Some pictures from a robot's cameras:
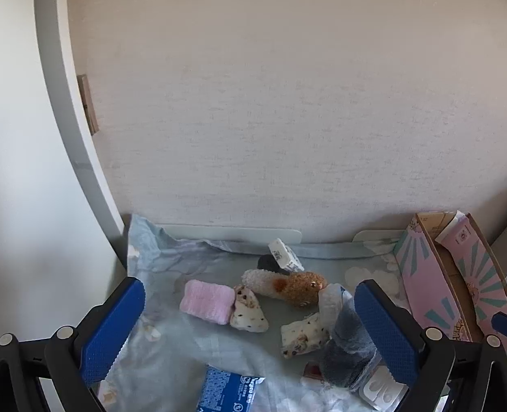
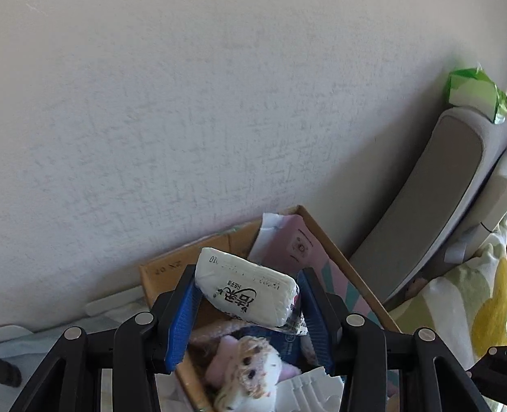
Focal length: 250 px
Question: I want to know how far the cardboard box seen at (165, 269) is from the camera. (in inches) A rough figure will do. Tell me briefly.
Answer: About 9 inches from the camera.

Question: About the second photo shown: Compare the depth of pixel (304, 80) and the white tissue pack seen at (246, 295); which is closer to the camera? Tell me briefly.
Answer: The white tissue pack seen at (246, 295) is in front.

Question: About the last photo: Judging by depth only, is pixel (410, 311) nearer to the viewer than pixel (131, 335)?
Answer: No.

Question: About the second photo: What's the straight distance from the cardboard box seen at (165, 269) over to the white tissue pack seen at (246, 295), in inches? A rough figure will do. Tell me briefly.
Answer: My estimate is 6 inches.

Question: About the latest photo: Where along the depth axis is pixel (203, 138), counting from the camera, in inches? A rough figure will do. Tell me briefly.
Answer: Close to 7 inches.

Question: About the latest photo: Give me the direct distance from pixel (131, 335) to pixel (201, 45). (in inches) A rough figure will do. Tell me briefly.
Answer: I get 6 inches.

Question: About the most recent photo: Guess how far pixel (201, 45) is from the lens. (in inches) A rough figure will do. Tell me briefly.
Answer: That's 5 inches.

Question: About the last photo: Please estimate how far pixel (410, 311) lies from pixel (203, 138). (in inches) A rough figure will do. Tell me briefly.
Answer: About 18 inches, straight-line.

